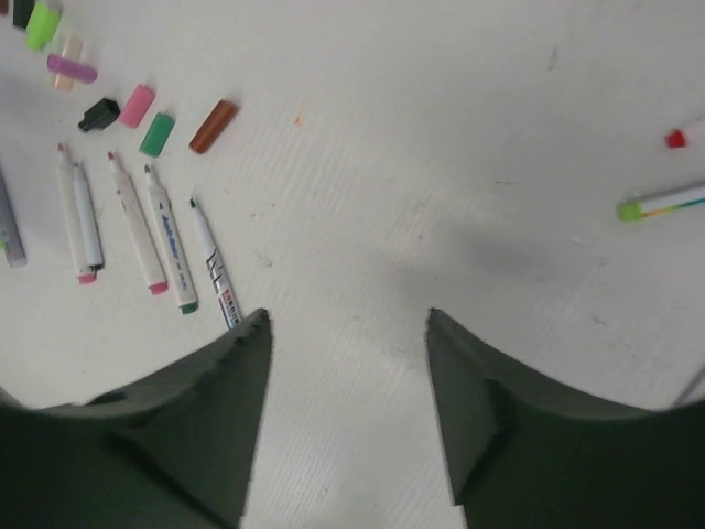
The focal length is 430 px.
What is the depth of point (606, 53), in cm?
21.6
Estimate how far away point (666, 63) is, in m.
0.209
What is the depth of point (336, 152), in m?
0.267
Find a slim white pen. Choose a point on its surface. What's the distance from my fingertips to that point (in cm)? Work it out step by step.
Where the fingertips would meet: pixel (350, 318), depth ~ 14.9 cm
Slim white pen: pixel (140, 236), depth ~ 31.5 cm
Ahead = object depth - fingertip depth = 31.5 - 14.9 = 16.6 cm
Right of the fingertips ~ -15.6 cm
Down from the fingertips ~ -4.1 cm
Distance = sqrt(ahead**2 + right**2 + down**2) = sqrt(16.6**2 + (-15.6)**2 + (-4.1)**2) = 23.1 cm
